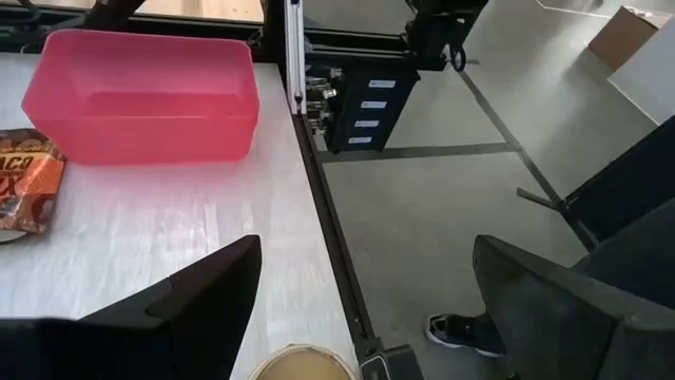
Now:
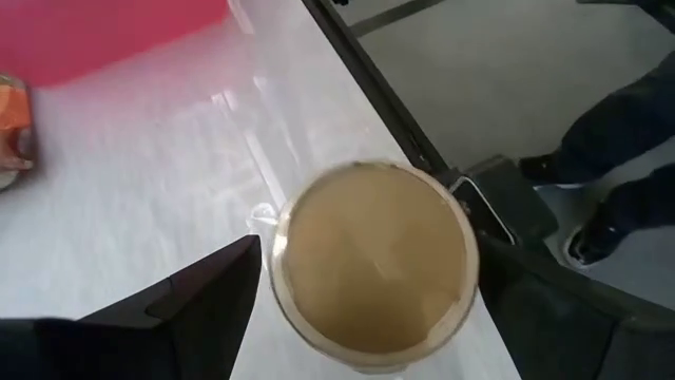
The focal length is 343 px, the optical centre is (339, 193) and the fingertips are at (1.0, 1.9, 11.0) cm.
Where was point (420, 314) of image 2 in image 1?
out of view
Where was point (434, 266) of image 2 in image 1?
out of view
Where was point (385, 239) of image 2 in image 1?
out of view
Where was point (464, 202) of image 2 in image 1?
[375, 372]
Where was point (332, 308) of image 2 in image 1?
out of view
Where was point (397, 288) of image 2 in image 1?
out of view
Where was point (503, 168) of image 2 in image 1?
[408, 357]
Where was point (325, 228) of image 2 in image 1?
out of view
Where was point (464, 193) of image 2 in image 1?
[376, 366]
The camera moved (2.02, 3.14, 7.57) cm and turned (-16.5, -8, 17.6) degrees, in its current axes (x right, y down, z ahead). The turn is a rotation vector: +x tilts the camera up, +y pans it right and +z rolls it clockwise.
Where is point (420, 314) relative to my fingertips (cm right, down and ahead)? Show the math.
Match in image 1: out of view, so can't triangulate
Estimated depth ~ 9.2 cm
Right of the camera = (x - centre x) * depth / focal length = (420 - 339) * 9.2 / 343 = 2.2 cm
Down from the camera = (y - centre y) * depth / focal length = (314 - 193) * 9.2 / 343 = 3.2 cm
Offset = (right, down, depth) - fingertips = (2.2, 3.2, 9.2) - (1.0, 1.9, 11.0) = (1.2, 1.3, -1.8) cm
Between the fingers? yes
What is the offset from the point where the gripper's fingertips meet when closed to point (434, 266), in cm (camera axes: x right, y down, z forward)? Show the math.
Match in image 1: out of view, so can't triangulate
Estimated depth ~ 9.7 cm
Right of the camera = (x - centre x) * depth / focal length = (434 - 339) * 9.7 / 343 = 2.7 cm
Down from the camera = (y - centre y) * depth / focal length = (266 - 193) * 9.7 / 343 = 2.1 cm
Offset = (right, down, depth) - fingertips = (2.7, 2.1, 9.7) - (1.0, 1.9, 11.0) = (1.7, 0.2, -1.3) cm
Between the fingers? yes
